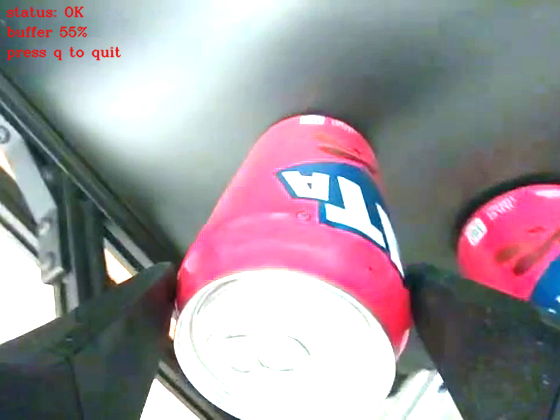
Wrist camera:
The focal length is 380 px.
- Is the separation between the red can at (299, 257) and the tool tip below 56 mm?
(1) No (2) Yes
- (2) Yes
